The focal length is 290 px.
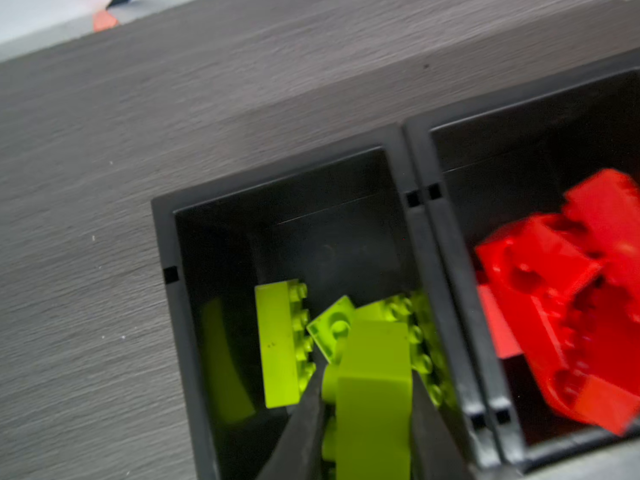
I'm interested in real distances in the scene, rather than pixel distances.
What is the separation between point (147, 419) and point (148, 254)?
0.353 feet

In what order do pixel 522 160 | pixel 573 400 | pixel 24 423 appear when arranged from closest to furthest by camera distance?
pixel 573 400 < pixel 522 160 < pixel 24 423

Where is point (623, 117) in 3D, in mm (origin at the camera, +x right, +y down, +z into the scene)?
(151, -57, 119)

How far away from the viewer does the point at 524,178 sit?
0.182 metres

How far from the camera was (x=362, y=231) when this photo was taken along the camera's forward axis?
200 millimetres

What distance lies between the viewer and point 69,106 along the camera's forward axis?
0.262 meters

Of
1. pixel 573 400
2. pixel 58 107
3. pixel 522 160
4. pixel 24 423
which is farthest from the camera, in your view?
pixel 58 107

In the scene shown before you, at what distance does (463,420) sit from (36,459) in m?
0.290

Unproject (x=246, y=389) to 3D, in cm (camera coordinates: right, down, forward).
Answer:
(-3.7, 7.4, 16.4)

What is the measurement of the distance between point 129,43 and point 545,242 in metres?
0.332

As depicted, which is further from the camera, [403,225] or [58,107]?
[58,107]

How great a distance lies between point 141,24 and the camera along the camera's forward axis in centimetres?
25.7

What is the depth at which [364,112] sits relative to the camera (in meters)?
0.213

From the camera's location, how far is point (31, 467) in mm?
239

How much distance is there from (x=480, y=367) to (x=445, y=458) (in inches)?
2.51

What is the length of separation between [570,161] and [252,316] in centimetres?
22.6

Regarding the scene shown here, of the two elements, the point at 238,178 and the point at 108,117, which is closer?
the point at 238,178

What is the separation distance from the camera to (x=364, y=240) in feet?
0.654

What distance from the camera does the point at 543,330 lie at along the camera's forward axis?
0.425ft

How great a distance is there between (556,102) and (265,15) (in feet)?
0.739

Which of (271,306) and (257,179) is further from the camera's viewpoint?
(271,306)

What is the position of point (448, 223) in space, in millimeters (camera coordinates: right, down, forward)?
(56, -7, 117)

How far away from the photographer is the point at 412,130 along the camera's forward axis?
0.122 metres
